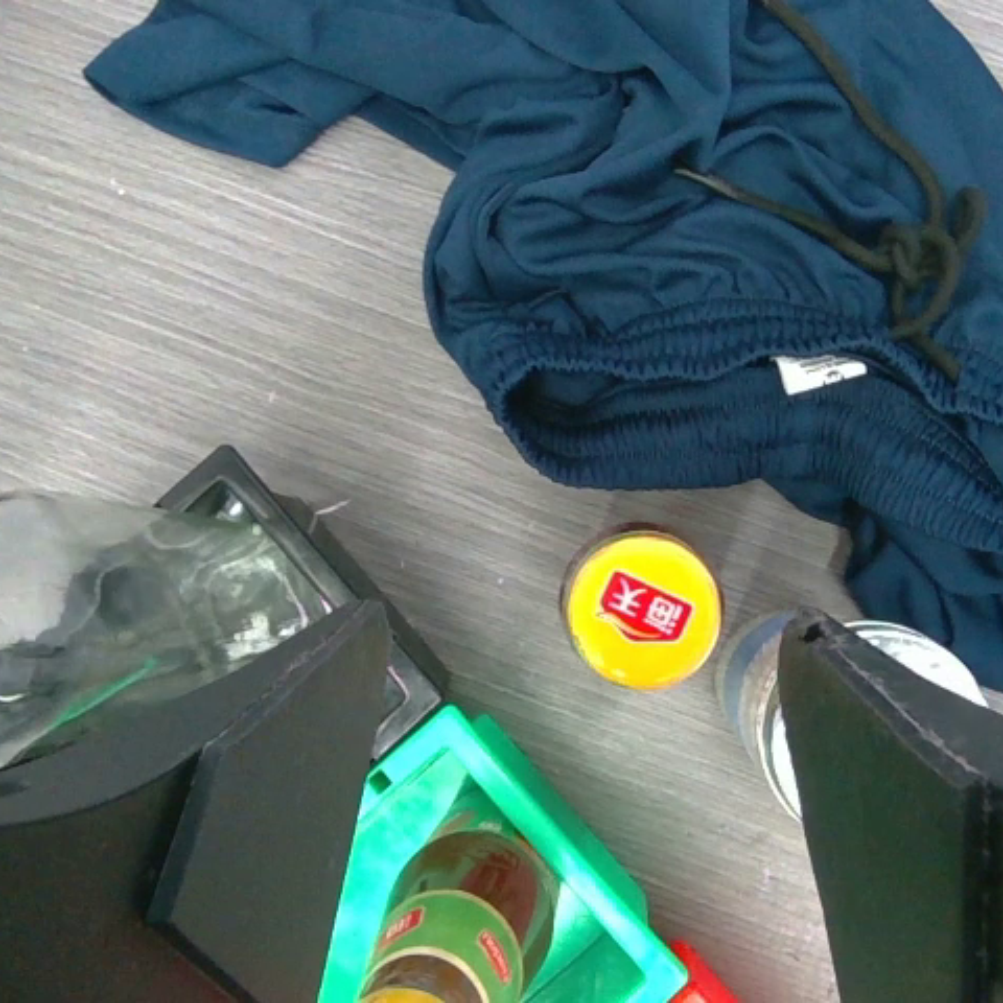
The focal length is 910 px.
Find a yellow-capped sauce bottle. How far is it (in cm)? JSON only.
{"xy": [458, 951], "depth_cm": 22.2}
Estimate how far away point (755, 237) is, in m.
0.354
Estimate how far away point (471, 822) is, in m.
0.304
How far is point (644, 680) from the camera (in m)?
0.193
